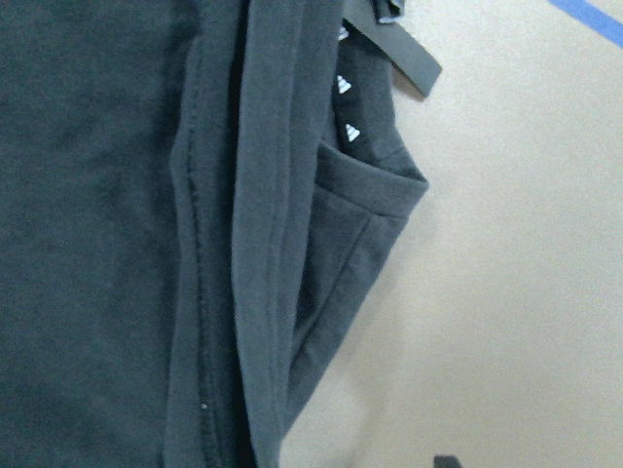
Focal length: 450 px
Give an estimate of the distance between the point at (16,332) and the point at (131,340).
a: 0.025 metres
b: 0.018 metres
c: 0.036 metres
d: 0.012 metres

c

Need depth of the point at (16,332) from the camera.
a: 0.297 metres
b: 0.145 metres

b

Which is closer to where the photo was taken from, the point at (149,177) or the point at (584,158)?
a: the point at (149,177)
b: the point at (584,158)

a

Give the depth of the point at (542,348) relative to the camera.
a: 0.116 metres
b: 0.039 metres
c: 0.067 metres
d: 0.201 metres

d

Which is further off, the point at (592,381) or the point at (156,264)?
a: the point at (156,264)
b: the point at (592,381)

b

